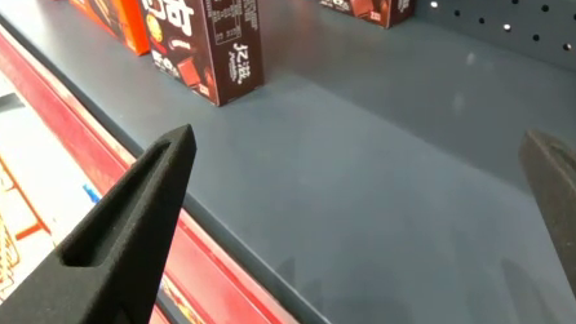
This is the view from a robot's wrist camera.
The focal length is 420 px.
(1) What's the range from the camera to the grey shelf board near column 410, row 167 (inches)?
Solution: 10.8 inches
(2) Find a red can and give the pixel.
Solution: can't see any red can
